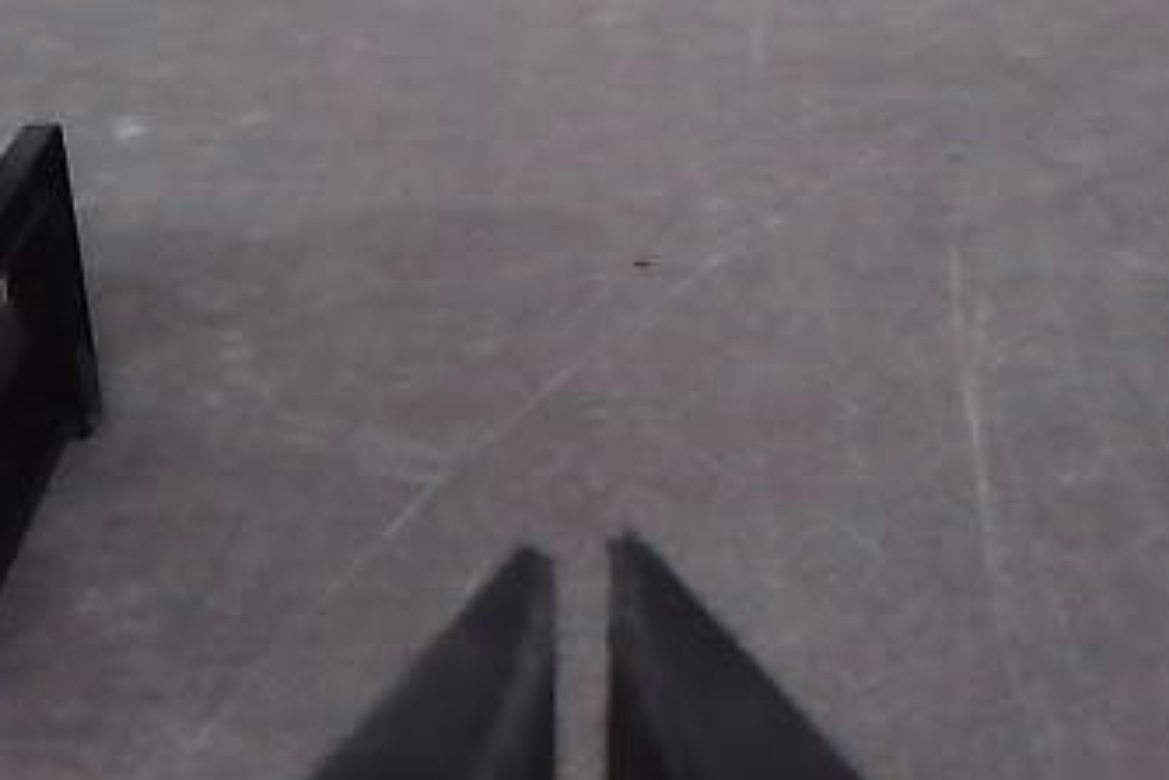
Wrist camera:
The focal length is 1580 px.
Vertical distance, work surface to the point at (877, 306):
0.000m
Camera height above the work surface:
0.226m
